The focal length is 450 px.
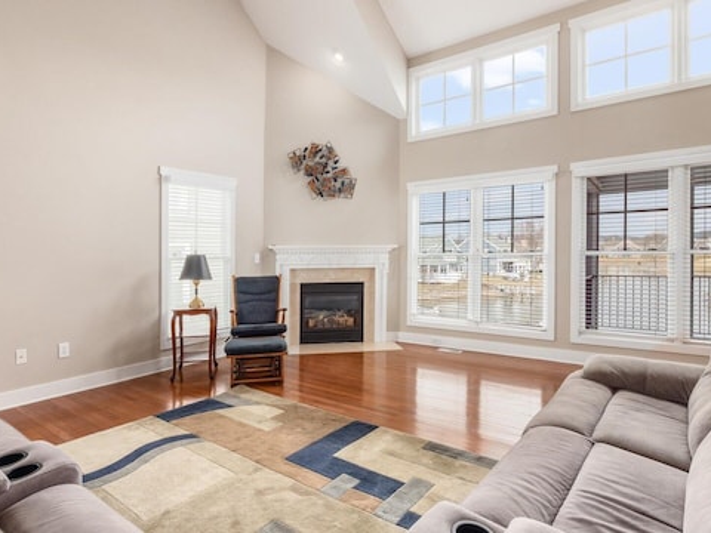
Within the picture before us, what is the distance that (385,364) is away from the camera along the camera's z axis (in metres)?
5.07

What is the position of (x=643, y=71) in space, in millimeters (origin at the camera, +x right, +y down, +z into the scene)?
(3097, -2096, 4889)

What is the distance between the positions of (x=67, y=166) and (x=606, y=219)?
555cm

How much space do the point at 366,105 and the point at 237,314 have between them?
341cm

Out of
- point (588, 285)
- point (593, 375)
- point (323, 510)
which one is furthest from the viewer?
point (588, 285)

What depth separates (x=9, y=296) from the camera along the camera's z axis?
3584mm

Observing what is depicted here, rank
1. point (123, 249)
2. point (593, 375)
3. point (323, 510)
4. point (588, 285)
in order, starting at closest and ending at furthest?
1. point (323, 510)
2. point (593, 375)
3. point (123, 249)
4. point (588, 285)

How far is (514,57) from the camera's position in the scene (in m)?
5.62

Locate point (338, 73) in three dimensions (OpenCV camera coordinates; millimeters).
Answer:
(-228, -2541, 5891)

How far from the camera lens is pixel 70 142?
12.8ft

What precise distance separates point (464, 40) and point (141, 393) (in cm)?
562

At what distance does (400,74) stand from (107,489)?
18.7ft

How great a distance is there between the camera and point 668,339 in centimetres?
478

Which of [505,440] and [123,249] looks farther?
[123,249]

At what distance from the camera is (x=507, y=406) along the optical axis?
12.4 ft

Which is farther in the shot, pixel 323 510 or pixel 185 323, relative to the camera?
pixel 185 323

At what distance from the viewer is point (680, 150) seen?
15.2ft

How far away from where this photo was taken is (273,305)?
4.97 m

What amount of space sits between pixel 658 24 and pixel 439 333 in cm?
427

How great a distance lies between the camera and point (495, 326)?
18.9 feet

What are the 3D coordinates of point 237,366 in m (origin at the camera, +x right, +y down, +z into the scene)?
(-1.17, 0.99, 4.42)

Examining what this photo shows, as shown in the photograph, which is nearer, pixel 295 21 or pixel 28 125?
pixel 28 125

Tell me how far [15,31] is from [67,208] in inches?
56.6
